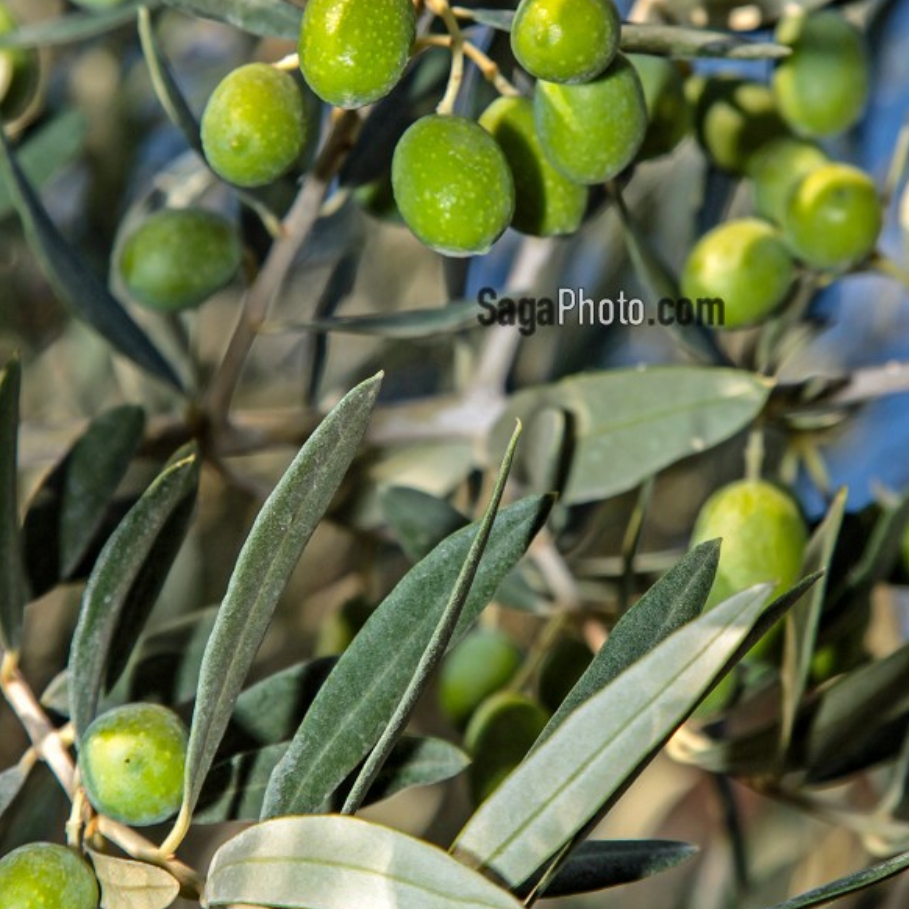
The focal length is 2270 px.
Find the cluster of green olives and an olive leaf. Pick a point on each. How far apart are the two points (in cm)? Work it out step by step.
Cluster of green olives: at (445, 146), depth ≈ 27.0 cm
Olive leaf: at (269, 577), depth ≈ 25.9 cm
Difference across the image ≈ 5.4 cm
Depth difference = 27.0 − 25.9 = 1.1 cm
Straight-line distance = √(difference across the image² + depth difference²) = √(5.4² + 1.1²) = 5.5 cm
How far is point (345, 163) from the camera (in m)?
0.316
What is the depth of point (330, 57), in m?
0.260
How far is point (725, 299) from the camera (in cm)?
33.7
